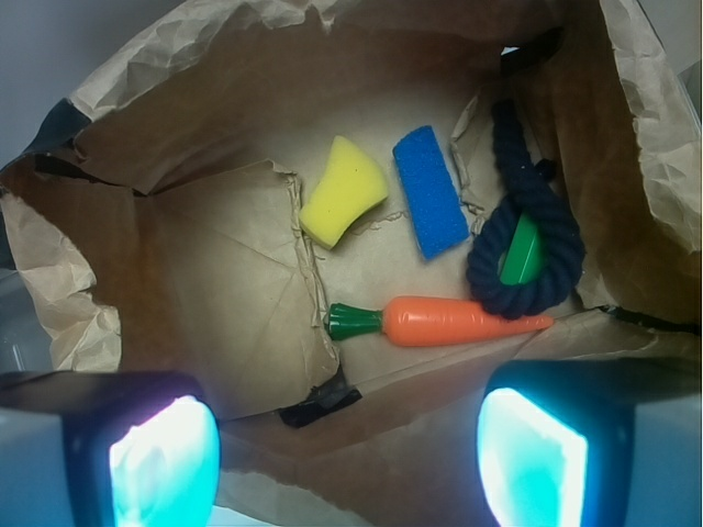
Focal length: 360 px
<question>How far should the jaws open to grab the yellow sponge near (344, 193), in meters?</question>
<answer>I'd put it at 0.031m.</answer>
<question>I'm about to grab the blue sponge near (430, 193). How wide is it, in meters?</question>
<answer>Around 0.027m across.</answer>
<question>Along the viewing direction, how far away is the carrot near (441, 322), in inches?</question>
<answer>Close to 8.0in.</answer>
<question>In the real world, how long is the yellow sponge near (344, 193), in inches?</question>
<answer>About 2.2in, I think.</answer>
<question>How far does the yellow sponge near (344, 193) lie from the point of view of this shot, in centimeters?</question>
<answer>19.5cm from the camera.</answer>
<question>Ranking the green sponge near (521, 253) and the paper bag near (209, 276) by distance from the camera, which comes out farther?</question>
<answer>Looks like the paper bag.</answer>
